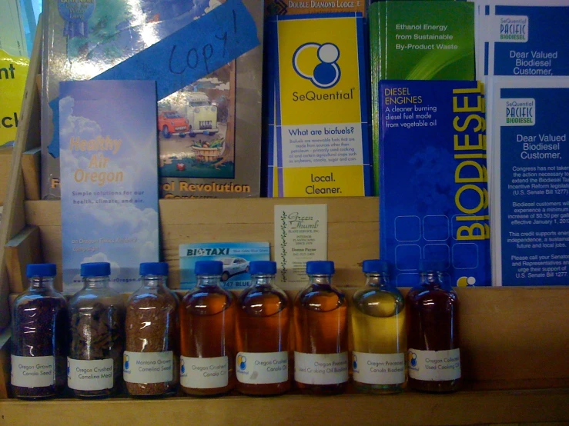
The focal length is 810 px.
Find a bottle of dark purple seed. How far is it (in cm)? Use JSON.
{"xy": [38, 337], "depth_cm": 69.7}
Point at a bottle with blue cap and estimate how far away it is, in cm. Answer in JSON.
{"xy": [95, 334], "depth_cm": 69.8}
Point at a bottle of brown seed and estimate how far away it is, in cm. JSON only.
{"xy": [151, 336], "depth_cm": 69.6}
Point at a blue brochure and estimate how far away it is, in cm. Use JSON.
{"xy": [108, 178], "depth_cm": 76.2}
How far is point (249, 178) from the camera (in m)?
0.77
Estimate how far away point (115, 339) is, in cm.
70.6
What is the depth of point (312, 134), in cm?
78.0
